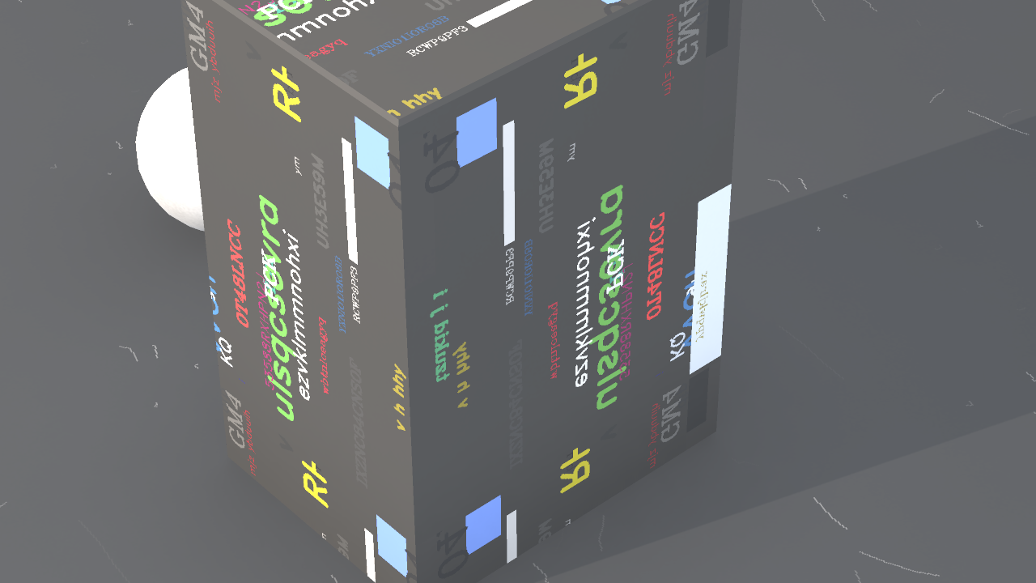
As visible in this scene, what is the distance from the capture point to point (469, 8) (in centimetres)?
45.1

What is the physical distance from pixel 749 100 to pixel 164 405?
17.6cm

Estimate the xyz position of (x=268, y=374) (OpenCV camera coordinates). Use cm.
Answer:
(-4.9, 1.6, 50.3)

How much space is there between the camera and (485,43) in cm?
44.2

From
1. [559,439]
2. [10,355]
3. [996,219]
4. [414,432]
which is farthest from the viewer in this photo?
[996,219]

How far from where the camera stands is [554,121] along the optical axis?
45.2cm

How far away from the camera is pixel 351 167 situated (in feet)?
1.449

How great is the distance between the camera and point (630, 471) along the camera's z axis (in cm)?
52.5

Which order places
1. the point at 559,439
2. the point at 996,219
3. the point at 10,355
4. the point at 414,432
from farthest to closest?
the point at 996,219, the point at 10,355, the point at 559,439, the point at 414,432

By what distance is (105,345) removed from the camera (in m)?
0.564

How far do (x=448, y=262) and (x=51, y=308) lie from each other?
6.10 inches

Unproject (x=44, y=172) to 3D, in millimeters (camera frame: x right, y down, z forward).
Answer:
(-114, -29, 614)

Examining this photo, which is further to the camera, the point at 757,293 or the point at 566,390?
the point at 757,293

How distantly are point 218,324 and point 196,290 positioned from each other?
0.070 m

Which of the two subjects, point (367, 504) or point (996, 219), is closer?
point (367, 504)

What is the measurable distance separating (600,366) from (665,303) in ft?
0.061

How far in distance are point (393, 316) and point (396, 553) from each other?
6.1 centimetres

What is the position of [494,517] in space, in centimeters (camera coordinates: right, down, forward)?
(-0.5, 4.4, 49.9)

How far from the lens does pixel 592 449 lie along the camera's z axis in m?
0.511

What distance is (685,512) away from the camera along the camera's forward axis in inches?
20.57

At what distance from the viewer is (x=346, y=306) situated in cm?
46.5

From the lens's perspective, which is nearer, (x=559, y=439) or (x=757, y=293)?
(x=559, y=439)
